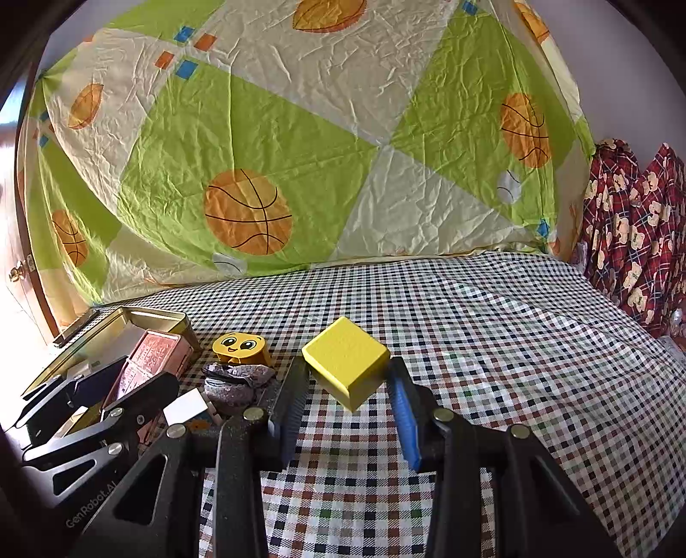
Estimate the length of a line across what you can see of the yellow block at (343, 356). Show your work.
Real size ≈ 3.4 cm
Opposite edges: (320, 333), (376, 389)
Size in pixels = √((376 - 320)² + (389 - 333)²) = 79 px
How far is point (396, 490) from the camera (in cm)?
13.0
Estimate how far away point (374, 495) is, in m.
0.129
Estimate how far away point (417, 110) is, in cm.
34.5
